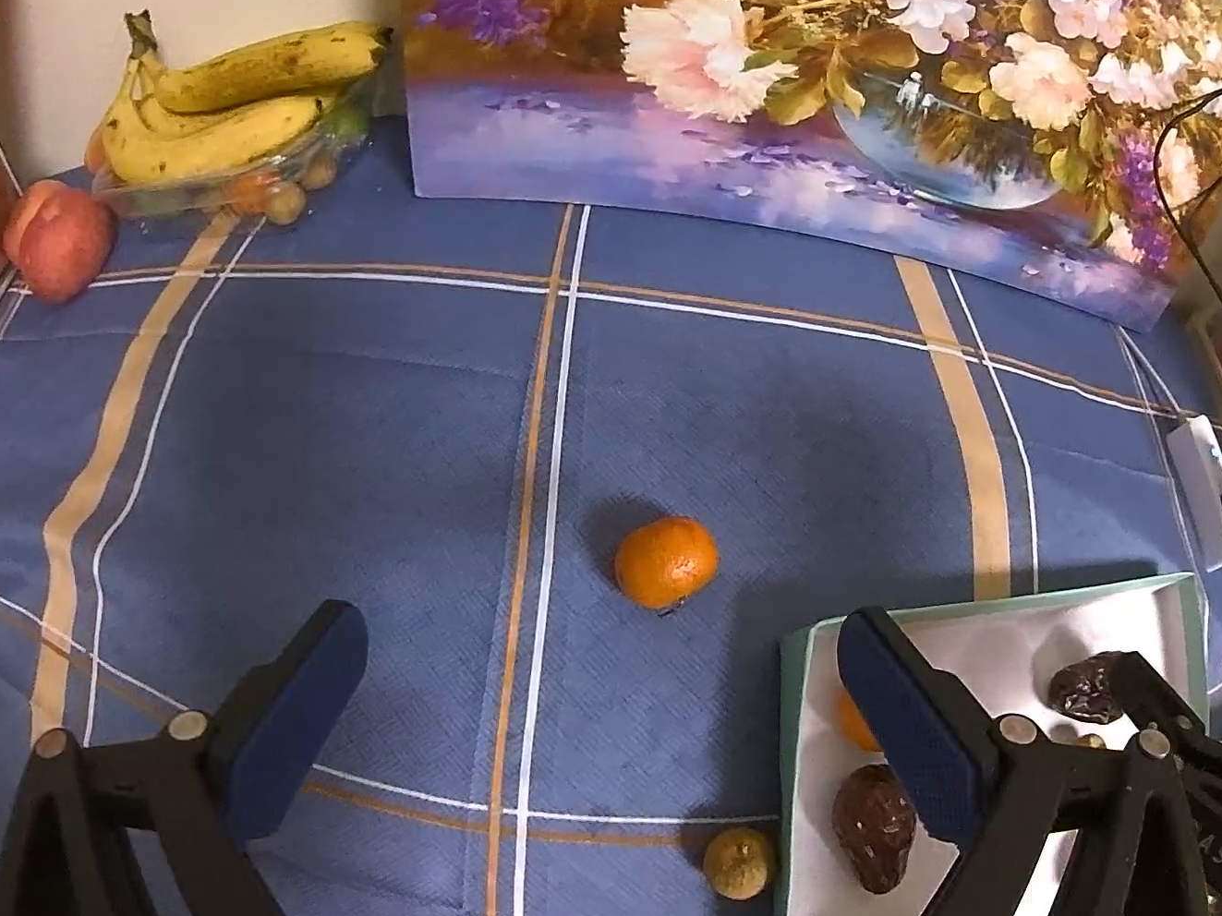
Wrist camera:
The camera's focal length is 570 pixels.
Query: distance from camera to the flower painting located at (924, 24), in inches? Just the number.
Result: 7.6
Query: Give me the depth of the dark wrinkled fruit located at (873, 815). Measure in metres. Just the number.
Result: 0.144
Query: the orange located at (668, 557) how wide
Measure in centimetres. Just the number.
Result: 3.5
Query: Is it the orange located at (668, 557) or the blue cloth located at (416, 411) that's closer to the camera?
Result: orange
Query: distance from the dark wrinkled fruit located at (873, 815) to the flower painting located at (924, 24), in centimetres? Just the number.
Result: 34.5
